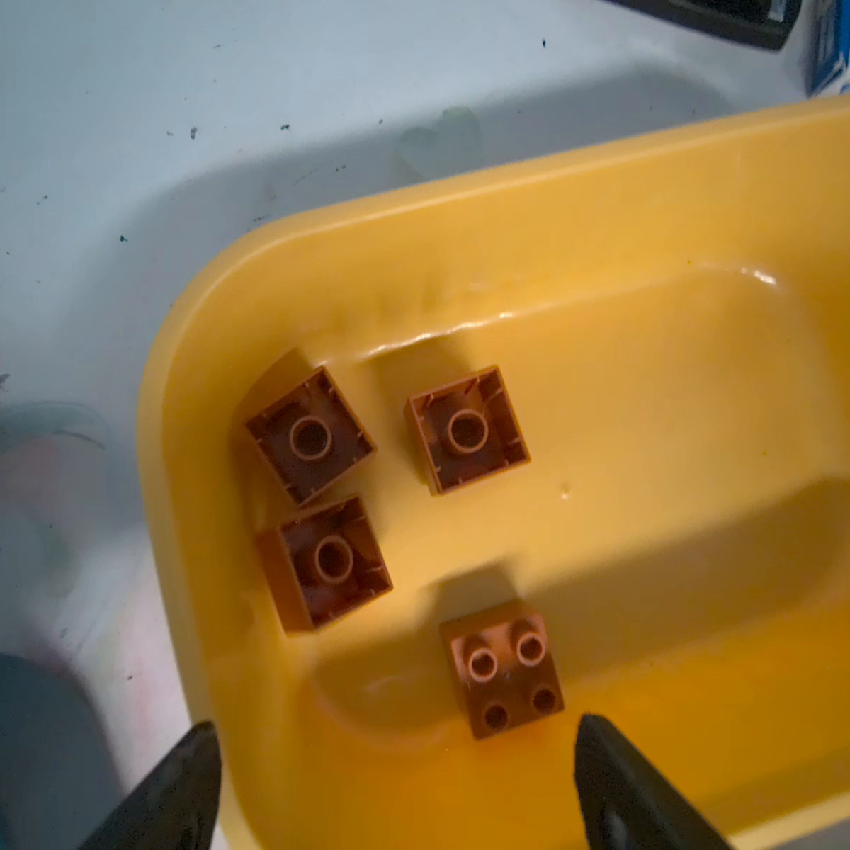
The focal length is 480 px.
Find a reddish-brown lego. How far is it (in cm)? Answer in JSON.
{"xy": [463, 420], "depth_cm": 16.6}
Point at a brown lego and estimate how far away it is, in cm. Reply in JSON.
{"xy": [496, 642], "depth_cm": 15.5}
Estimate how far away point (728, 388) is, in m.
0.184
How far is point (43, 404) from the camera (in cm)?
16.8
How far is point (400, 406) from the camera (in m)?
0.173
